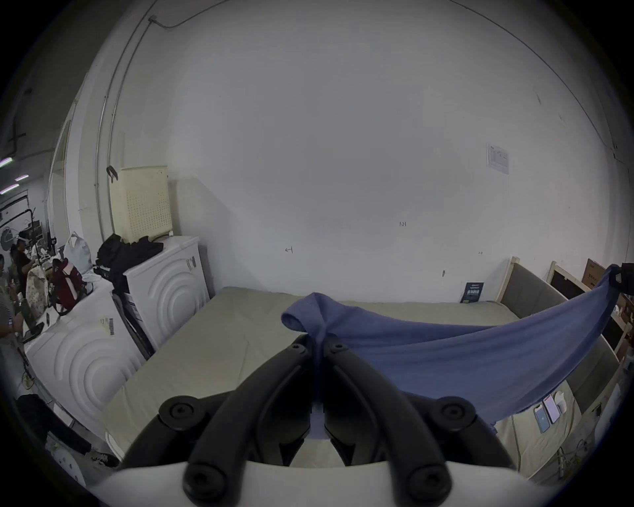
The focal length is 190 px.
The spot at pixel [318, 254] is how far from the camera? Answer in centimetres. It's roughly 108.7 centimetres from the lens.
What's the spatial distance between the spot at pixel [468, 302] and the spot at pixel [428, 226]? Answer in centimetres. My estimate is 68.7 centimetres.
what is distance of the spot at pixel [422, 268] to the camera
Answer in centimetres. 102.6 centimetres from the camera.
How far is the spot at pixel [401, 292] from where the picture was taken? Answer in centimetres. Depth: 109.3 centimetres.
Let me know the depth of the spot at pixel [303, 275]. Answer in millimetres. About 1144 millimetres from the camera.
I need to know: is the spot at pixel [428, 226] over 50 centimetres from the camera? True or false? true
